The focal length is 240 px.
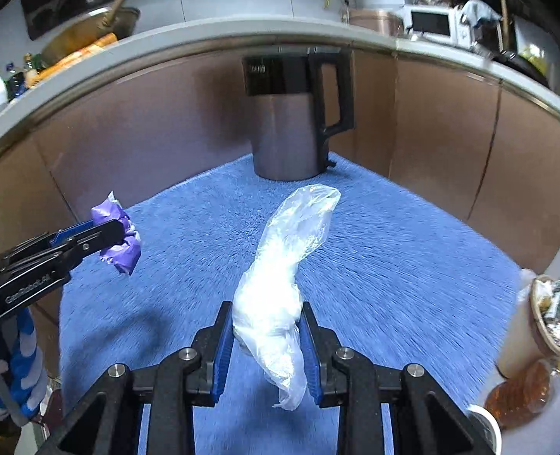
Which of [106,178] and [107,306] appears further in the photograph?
[106,178]

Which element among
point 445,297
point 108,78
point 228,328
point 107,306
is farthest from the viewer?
point 108,78

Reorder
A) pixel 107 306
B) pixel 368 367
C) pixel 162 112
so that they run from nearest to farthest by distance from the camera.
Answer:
pixel 368 367 < pixel 107 306 < pixel 162 112

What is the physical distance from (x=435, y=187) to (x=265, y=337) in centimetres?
106.8

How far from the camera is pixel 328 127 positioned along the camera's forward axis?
0.39m

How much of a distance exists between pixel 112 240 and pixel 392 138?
3.627ft

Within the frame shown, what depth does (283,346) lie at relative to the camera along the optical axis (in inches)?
3.78

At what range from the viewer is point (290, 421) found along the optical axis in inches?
5.72

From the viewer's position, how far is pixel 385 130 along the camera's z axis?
890mm

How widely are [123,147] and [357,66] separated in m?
0.73

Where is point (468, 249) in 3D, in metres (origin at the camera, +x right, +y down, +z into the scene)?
(0.279, 0.024, 0.267)

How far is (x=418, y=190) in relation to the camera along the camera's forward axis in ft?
3.17

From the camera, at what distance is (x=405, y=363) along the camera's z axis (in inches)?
6.73

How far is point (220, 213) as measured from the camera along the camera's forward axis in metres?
0.38

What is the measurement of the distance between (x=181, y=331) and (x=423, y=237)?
33.3 centimetres

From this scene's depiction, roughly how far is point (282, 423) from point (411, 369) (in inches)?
5.63

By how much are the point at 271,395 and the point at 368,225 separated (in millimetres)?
253

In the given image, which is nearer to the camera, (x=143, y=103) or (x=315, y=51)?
(x=315, y=51)

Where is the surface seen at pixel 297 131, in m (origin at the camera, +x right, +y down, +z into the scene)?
(0.031, -0.166, 0.390)

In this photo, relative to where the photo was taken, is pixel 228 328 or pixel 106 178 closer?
pixel 228 328

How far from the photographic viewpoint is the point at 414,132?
0.84m

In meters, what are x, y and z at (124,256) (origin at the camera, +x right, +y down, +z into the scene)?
(-0.125, 0.022, 0.161)

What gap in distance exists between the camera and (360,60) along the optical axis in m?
0.62
